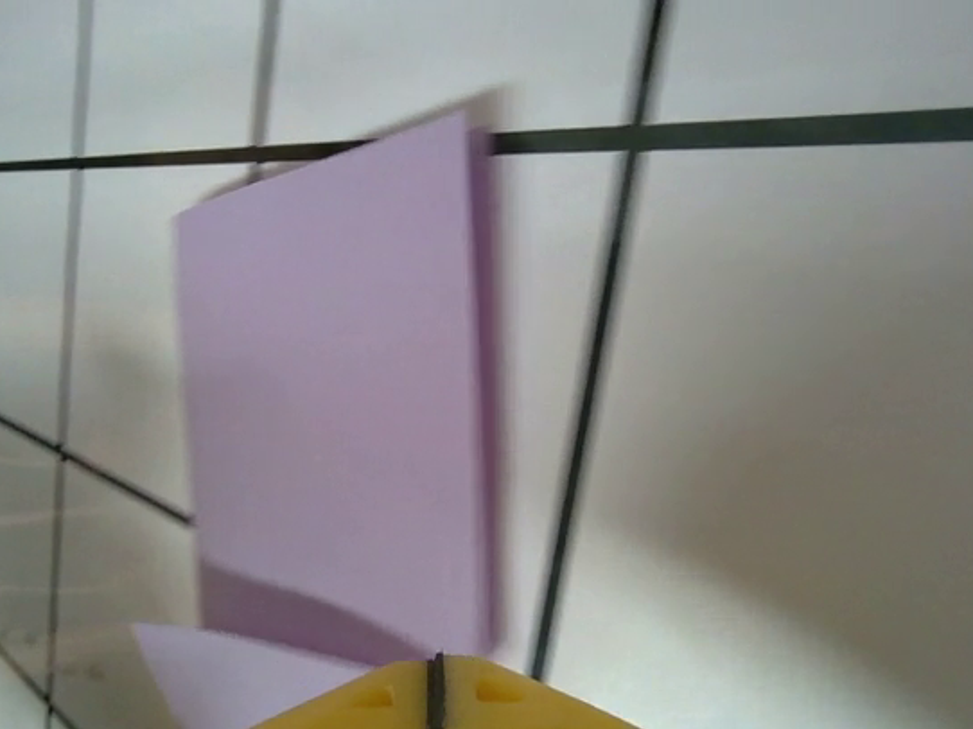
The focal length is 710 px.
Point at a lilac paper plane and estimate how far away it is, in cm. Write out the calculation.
Location: (336, 322)
Edge pixels: (330, 158), (349, 657)
Size in pixels = sqrt((349 - 330)**2 + (657 - 158)**2) = 499 px
Physical size ~ 11.2 cm
Depth = focal length * physical size / size in pixels = 710 * 11.2 / 499 = 15.9 cm
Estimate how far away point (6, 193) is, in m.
0.277
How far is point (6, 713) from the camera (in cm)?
30.3
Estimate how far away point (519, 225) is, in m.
0.128
